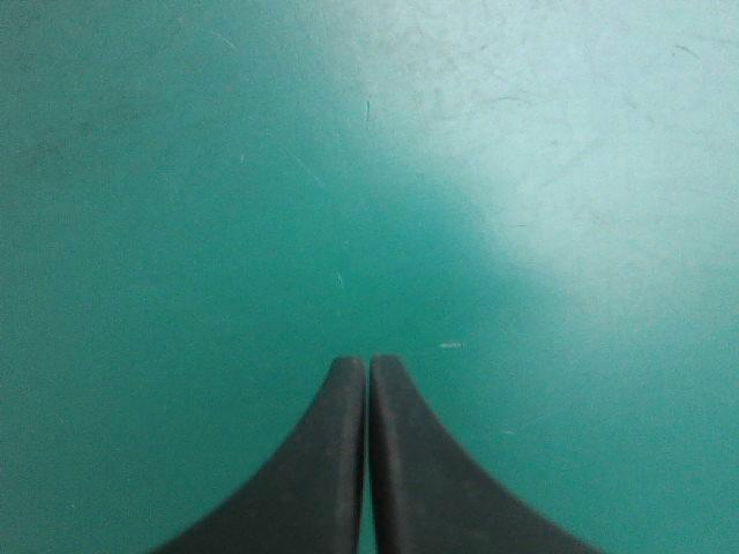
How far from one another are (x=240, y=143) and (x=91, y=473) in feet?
0.52

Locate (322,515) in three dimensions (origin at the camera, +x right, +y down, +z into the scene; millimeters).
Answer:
(-5, 30, 65)

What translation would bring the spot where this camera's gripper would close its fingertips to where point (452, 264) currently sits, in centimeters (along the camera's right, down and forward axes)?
(3.2, -2.5, 9.6)

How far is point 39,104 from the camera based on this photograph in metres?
0.23

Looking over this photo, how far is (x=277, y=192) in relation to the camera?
0.733 ft

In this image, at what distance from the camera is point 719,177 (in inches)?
7.86

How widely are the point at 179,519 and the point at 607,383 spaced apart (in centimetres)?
18.4

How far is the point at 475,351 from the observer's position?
219 millimetres

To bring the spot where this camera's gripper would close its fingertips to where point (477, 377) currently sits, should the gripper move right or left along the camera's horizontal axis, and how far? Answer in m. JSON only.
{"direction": "right", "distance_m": 0.042}

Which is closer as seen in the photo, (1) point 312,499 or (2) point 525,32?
(1) point 312,499

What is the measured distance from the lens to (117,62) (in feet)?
0.75

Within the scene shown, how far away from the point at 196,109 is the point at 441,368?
140 mm

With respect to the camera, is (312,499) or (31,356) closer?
(312,499)

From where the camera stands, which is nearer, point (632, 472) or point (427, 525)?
point (427, 525)

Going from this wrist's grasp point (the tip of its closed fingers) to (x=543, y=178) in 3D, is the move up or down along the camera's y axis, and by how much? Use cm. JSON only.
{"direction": "up", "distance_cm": 5.7}

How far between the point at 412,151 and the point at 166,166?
3.87 inches

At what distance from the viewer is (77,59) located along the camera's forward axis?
0.23m

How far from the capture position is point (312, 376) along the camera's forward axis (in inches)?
9.05

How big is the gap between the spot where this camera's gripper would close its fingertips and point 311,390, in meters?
0.12

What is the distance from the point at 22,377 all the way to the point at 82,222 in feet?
0.25

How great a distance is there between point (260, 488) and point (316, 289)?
15.5 centimetres

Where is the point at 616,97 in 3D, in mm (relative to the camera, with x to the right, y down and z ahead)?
(88, -53, 202)

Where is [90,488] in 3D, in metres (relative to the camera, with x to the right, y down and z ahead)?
(-0.119, 0.105, 0.251)

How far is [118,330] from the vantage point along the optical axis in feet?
0.79

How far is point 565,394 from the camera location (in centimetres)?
21.5
